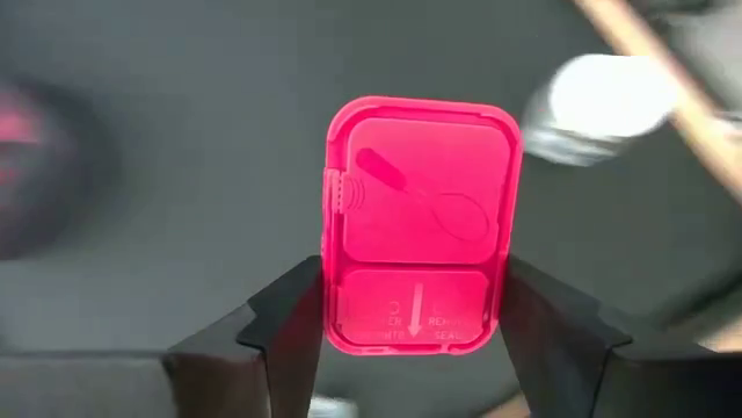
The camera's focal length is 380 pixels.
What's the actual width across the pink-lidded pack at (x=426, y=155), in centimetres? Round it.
5 centimetres
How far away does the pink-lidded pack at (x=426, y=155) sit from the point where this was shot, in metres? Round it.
0.09 metres
